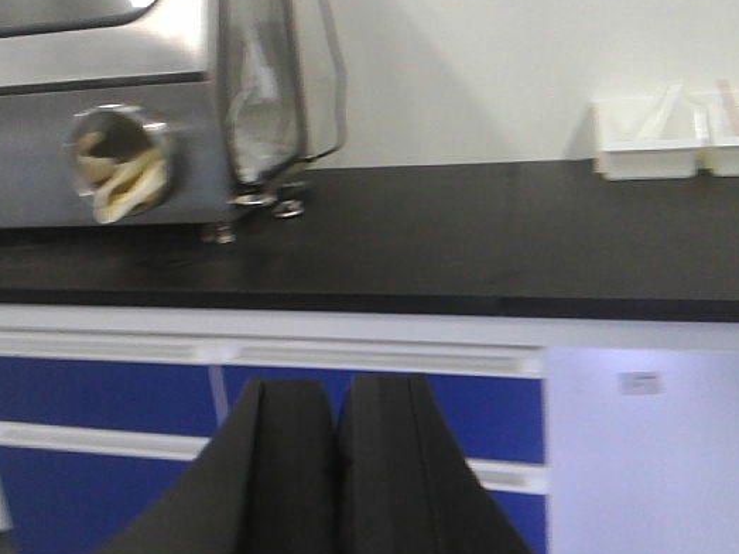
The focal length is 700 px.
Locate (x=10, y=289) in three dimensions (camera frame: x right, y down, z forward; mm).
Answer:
(-464, 16, 891)

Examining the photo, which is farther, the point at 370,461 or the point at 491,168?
the point at 491,168

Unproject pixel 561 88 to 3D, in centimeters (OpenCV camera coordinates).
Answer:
(37.2, -36.6, 136.6)

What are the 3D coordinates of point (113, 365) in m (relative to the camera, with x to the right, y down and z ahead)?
(-0.337, 0.116, 0.915)

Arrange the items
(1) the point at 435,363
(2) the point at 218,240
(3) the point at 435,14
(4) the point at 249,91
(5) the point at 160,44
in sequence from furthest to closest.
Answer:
(3) the point at 435,14 → (4) the point at 249,91 → (2) the point at 218,240 → (5) the point at 160,44 → (1) the point at 435,363

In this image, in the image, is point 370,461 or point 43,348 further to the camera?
point 43,348

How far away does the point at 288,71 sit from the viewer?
49.70 inches

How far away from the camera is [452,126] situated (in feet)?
4.71

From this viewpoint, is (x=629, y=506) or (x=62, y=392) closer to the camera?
(x=629, y=506)

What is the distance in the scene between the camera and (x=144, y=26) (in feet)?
2.96

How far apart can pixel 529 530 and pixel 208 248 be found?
55.9cm

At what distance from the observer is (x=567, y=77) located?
1.36m

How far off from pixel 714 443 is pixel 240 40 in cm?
82.5

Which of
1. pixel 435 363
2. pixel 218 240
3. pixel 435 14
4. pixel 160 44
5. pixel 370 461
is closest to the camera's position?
pixel 370 461

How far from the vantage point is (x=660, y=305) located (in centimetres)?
70.4

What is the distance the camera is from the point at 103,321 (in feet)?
2.89

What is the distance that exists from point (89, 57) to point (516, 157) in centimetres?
84.8

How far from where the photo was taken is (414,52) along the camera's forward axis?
140.1 centimetres

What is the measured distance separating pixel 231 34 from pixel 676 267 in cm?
66.1

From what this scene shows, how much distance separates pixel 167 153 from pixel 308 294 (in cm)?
31.8

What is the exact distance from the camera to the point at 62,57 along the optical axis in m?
0.92

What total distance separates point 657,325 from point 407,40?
884mm

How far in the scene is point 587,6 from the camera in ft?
4.28
